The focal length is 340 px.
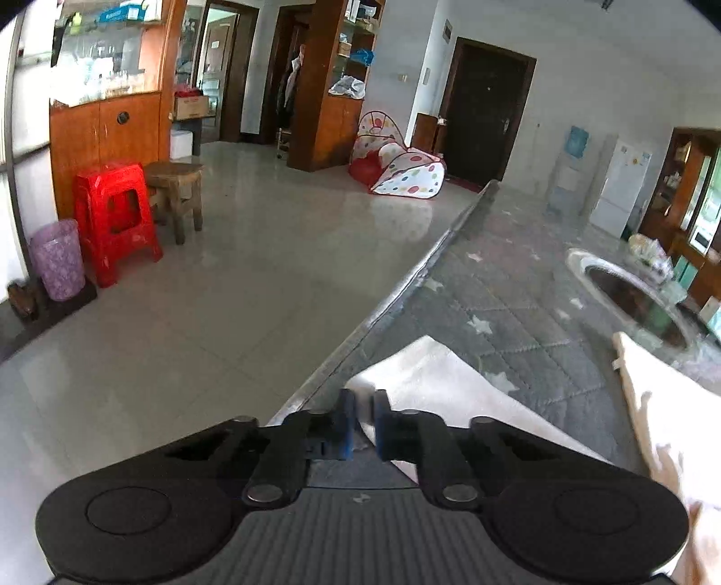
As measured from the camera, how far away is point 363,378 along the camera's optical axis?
0.179 m

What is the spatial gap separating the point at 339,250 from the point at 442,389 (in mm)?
1784

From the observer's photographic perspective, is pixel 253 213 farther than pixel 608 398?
Yes

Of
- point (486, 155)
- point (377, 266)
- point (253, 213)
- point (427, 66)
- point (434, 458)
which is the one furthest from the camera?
point (486, 155)

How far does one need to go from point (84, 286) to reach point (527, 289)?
1.632 m

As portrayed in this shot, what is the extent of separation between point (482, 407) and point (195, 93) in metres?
4.154

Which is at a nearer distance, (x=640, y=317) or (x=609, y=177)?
(x=640, y=317)

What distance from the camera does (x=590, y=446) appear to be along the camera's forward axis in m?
0.180

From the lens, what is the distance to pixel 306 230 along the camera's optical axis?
6.725ft

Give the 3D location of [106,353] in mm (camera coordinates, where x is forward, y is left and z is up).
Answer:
(996, 981, -144)

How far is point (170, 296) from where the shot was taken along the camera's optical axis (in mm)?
1326

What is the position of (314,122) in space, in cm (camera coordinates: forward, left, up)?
(283.6, 47.3, 187.4)

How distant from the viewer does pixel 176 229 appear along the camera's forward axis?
5.176ft

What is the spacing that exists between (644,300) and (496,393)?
20.39 inches

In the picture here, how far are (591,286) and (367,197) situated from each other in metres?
2.585

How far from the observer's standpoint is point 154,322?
3.882ft

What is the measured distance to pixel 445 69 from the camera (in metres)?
3.357

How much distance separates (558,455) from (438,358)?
131mm

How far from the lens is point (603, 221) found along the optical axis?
315.4 cm

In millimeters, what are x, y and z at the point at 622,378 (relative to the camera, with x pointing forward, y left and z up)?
(248, -250, -60)

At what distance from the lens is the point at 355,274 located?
172.5 cm

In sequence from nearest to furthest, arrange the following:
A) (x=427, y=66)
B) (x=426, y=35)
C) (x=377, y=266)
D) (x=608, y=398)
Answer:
(x=608, y=398)
(x=377, y=266)
(x=426, y=35)
(x=427, y=66)

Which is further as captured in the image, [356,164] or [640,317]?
[356,164]
